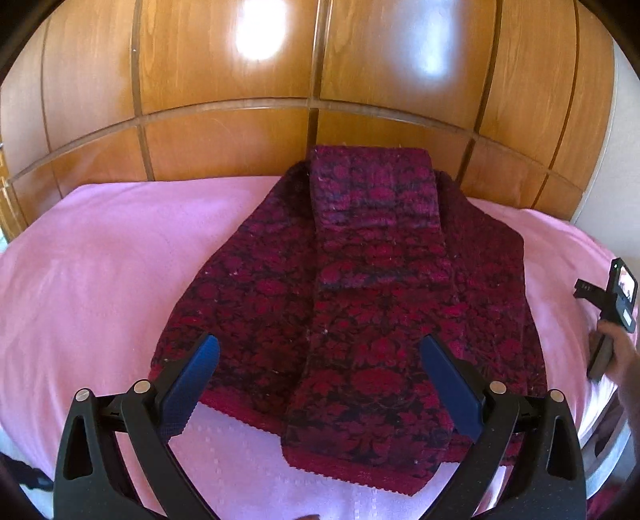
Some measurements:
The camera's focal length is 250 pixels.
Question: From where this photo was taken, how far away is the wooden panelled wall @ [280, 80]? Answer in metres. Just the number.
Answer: 0.347

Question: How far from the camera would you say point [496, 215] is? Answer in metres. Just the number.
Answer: 0.454

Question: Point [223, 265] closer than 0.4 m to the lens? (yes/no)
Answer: yes

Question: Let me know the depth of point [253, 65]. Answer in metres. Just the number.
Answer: 0.318

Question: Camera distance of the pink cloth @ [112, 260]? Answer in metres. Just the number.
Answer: 0.237

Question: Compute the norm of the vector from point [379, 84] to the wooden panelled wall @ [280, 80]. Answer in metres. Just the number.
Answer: 0.184

